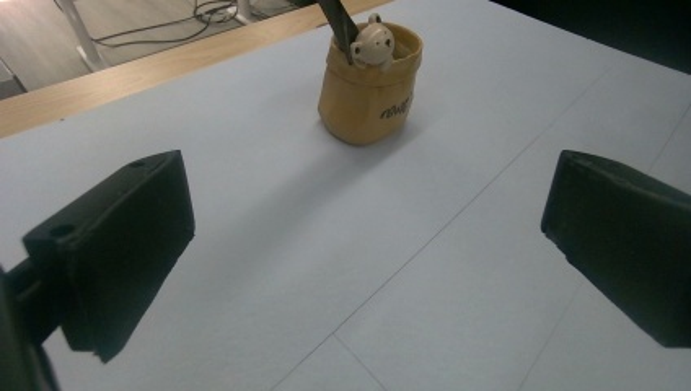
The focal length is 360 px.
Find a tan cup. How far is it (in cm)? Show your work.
Pixel: (365, 100)
Edge pixels: (325, 73), (412, 93)
Size in the image = √((412 − 325)² + (93 − 73)²) = 89 px
True size ≈ 7.5 cm
Distance = focal length × true size / size in the image = 360 × 7.5 / 89 = 30.3 cm
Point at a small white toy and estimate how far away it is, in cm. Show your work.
Pixel: (372, 44)
Edge pixels: (356, 39), (394, 44)
Size in the image = √((394 − 356)² + (44 − 39)²) = 38 px
True size ≈ 2.6 cm
Distance = focal length × true size / size in the image = 360 × 2.6 / 38 = 24.6 cm
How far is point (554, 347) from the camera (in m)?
0.211
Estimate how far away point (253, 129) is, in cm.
32.0
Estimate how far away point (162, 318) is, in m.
0.204
